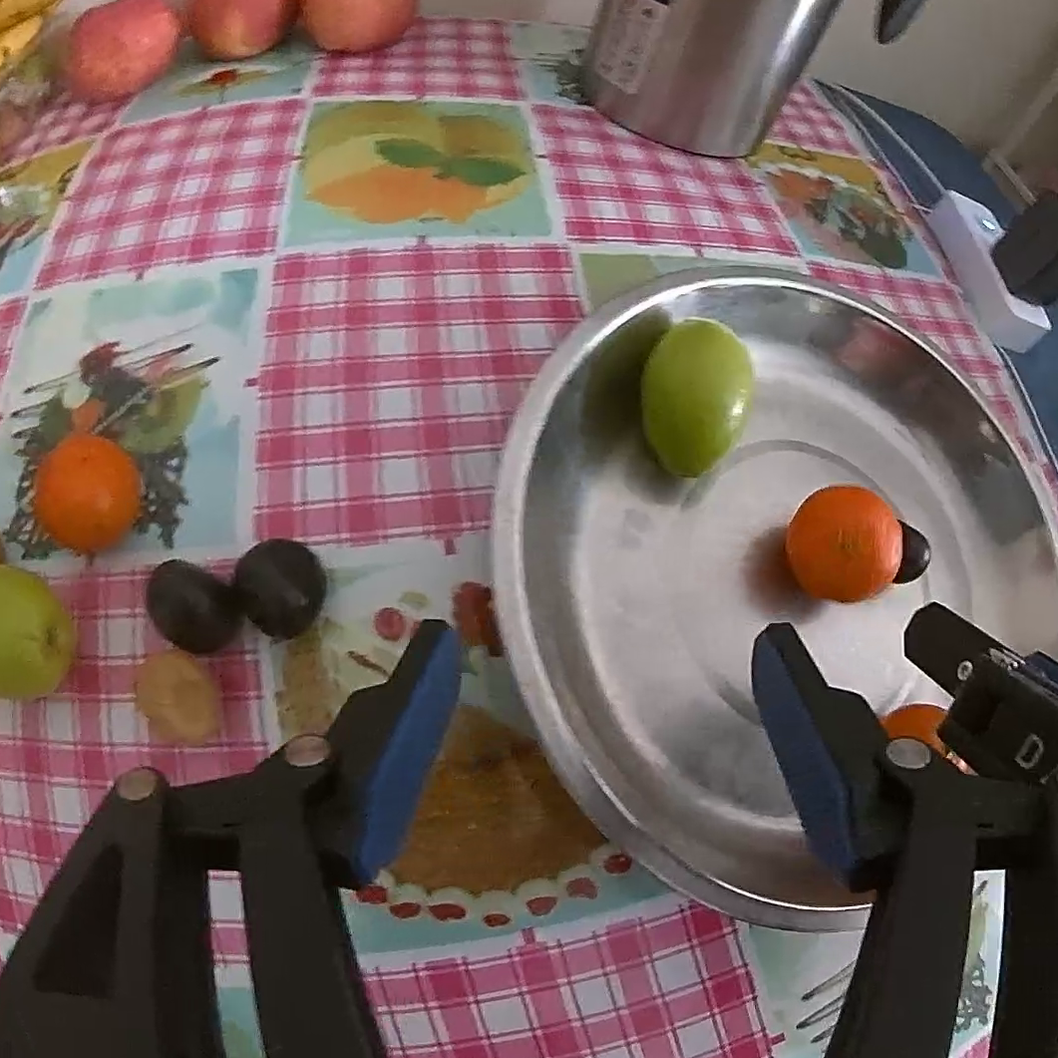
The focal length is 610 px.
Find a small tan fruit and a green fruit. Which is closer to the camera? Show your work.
Small tan fruit: at (176, 693), depth ≈ 12.1 cm
Green fruit: at (697, 383), depth ≈ 19.3 cm
Comparison: 12.1 < 19.3
Closer to the camera: small tan fruit
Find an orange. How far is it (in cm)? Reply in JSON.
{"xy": [841, 540], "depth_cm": 18.0}
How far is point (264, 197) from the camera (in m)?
0.218
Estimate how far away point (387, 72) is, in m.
0.284
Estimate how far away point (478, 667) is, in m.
0.167
